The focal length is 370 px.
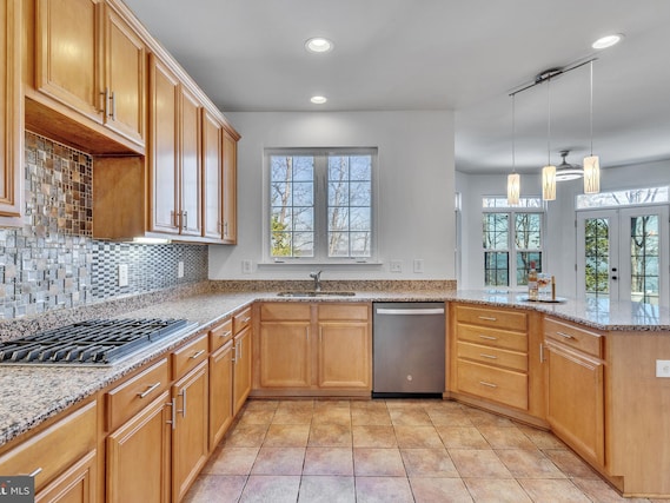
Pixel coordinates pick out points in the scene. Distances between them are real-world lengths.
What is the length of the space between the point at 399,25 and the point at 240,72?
123cm

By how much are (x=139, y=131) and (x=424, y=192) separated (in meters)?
2.50

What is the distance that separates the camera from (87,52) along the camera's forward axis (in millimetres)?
1453

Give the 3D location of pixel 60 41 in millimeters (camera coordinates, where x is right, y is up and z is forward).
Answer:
(-993, 759, 1313)

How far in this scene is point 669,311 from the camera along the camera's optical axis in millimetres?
2186

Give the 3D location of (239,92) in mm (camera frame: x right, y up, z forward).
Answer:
(-807, 1344, 3090)

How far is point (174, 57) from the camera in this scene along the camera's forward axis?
252 centimetres

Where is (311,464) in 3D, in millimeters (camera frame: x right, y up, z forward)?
(-135, -1214, 2090)

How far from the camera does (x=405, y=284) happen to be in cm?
351

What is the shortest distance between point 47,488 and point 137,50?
184 centimetres

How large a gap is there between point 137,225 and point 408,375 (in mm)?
2260

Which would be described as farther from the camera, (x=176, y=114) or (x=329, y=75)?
(x=329, y=75)

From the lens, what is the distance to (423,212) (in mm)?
3530

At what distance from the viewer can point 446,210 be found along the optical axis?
11.6ft

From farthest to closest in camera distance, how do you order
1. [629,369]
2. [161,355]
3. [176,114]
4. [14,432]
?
1. [176,114]
2. [629,369]
3. [161,355]
4. [14,432]

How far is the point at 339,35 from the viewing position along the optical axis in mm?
2276

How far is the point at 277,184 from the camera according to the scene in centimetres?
357

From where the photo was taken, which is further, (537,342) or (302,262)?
(302,262)

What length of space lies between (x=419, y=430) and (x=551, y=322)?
3.69ft

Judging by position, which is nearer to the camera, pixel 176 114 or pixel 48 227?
pixel 48 227

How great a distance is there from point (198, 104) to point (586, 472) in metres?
3.28

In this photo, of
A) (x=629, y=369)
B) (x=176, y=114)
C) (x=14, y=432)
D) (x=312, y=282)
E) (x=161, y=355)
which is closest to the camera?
(x=14, y=432)

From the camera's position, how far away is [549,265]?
21.0 feet
